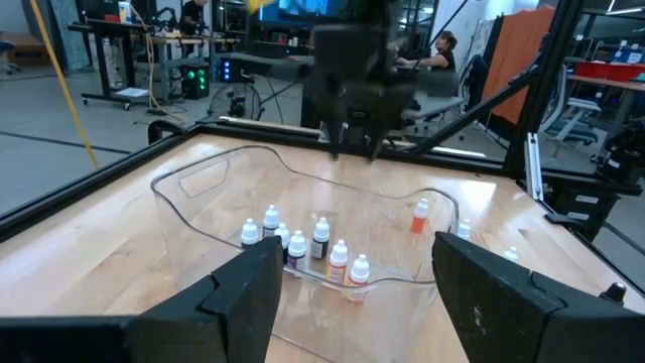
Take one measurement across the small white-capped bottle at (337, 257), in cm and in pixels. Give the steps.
Actual size: about 4.6 cm
Opposite edges: (334, 282), (341, 239)
Apparent size = sqrt((341 - 334)^2 + (282 - 239)^2) = 44 px
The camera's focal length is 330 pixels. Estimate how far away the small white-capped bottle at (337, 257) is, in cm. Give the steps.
Distance from the camera = focal length * actual size / apparent size = 330 * 4.6 / 44 = 34.5 cm
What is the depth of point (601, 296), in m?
0.367
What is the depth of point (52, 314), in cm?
27.6
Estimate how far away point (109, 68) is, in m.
3.578
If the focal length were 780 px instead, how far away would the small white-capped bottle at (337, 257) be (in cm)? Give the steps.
Distance from the camera = focal length * actual size / apparent size = 780 * 4.6 / 44 = 81.5 cm
